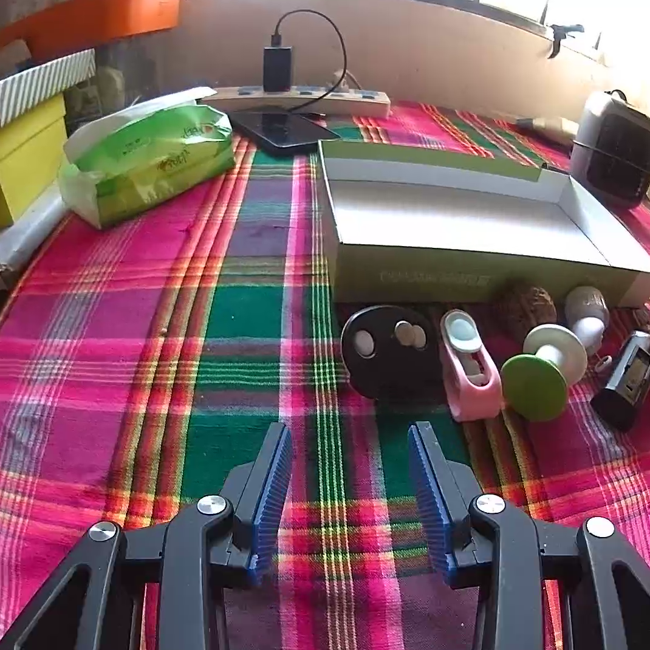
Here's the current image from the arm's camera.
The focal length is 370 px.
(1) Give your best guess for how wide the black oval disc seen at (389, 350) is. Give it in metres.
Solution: Around 0.040m across.
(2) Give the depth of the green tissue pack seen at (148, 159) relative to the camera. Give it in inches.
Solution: That's 8.8in.
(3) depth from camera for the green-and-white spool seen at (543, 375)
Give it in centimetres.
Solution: Approximately 13.7cm.
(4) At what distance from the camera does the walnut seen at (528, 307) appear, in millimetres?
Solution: It's roughly 171mm from the lens.
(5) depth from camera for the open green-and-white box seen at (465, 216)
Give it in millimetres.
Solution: Approximately 264mm.
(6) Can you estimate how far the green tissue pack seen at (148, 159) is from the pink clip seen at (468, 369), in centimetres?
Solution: They're about 25.5cm apart.
